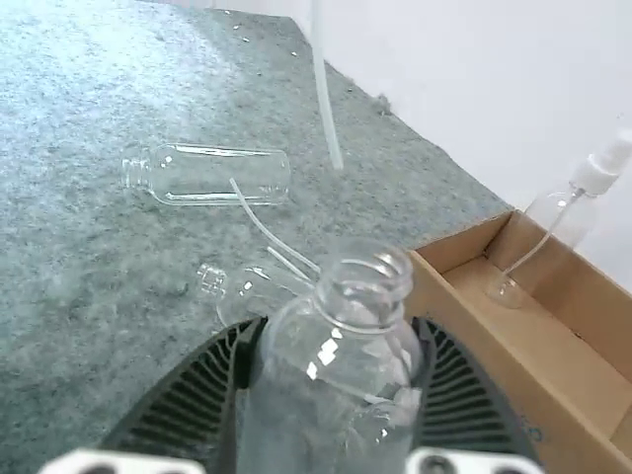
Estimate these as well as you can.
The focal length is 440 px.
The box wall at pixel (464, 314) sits 9.5 in from the camera.
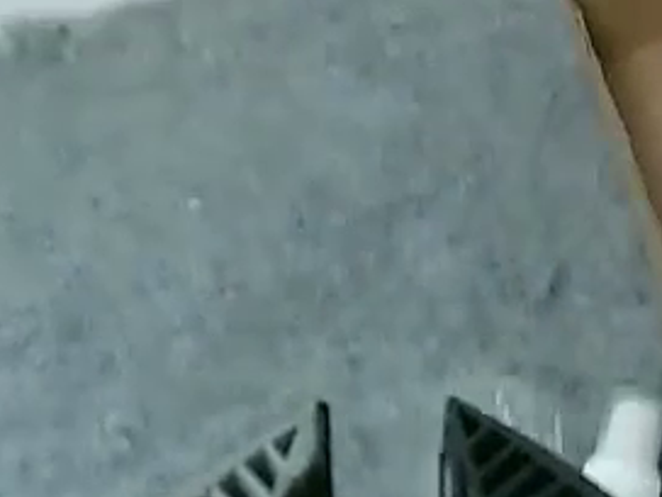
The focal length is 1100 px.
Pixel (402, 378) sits 14.1 in from the camera.
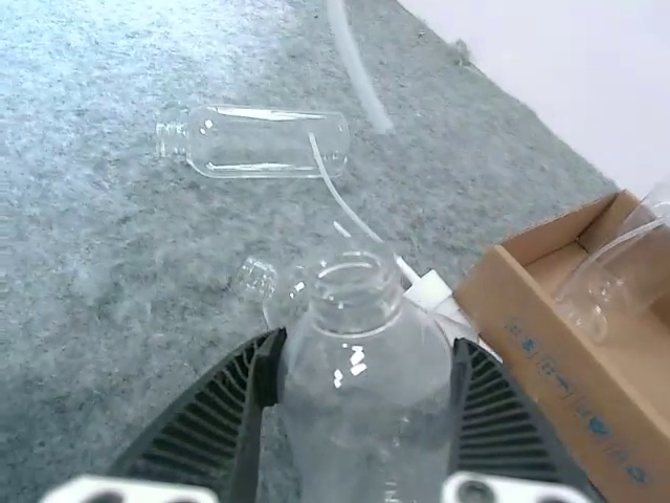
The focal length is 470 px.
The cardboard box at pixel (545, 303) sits 8.4 in from the camera.
